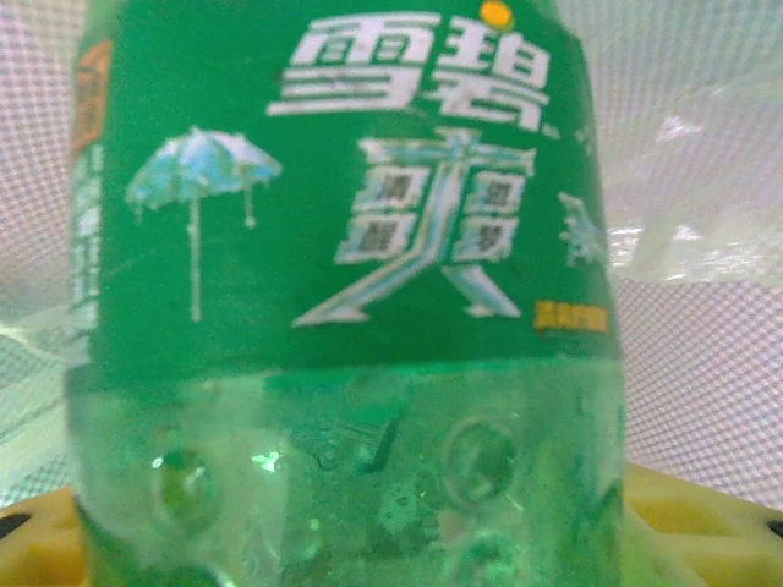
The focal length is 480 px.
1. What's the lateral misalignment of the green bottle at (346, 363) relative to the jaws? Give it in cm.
Left: 0.6 centimeters.
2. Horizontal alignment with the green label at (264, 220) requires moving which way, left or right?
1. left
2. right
1
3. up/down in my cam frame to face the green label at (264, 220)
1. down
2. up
2
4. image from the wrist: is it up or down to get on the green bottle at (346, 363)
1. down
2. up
2
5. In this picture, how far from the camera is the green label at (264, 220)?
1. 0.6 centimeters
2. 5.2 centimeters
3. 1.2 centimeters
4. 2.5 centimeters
2
